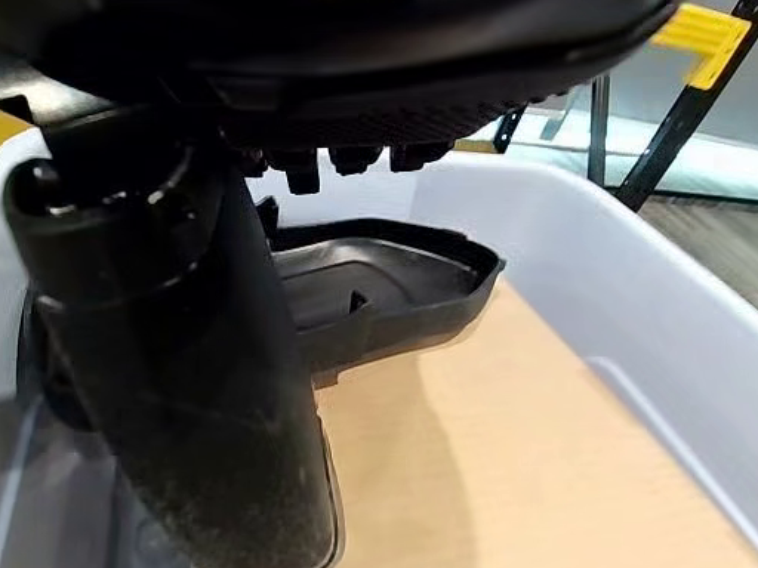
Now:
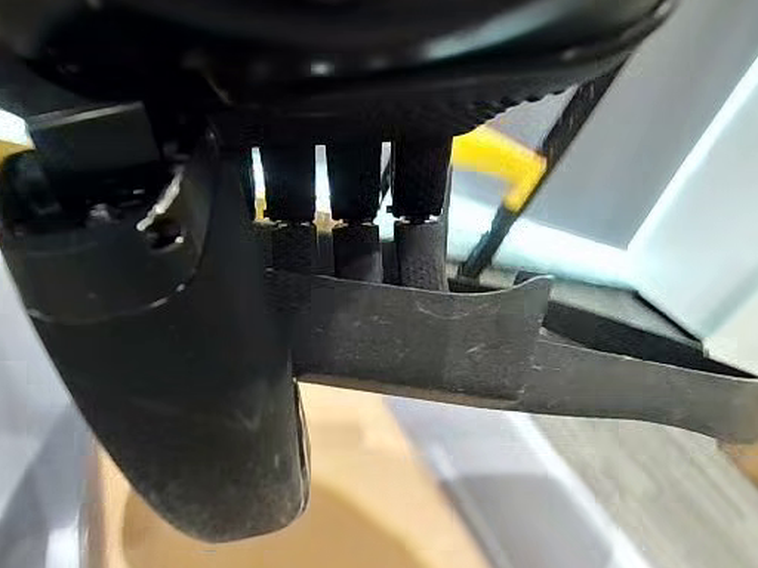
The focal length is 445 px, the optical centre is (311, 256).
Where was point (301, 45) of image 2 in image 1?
on the gripper
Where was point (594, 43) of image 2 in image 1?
on the gripper
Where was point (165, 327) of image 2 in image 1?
on the gripper
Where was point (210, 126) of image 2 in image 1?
on the gripper
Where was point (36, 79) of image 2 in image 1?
on the gripper
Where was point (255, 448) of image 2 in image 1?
on the gripper
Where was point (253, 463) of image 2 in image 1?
on the gripper
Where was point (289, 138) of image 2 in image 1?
on the gripper
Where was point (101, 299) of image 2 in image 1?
on the gripper
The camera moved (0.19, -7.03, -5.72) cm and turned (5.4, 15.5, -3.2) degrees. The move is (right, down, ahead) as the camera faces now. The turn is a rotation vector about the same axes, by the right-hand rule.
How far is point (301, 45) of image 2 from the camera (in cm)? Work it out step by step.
In image 1: it moves with the camera, so can't triangulate
Depth by eye ~ 5.3 cm
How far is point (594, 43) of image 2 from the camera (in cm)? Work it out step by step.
In image 1: it moves with the camera, so can't triangulate
Depth by eye ~ 5.5 cm
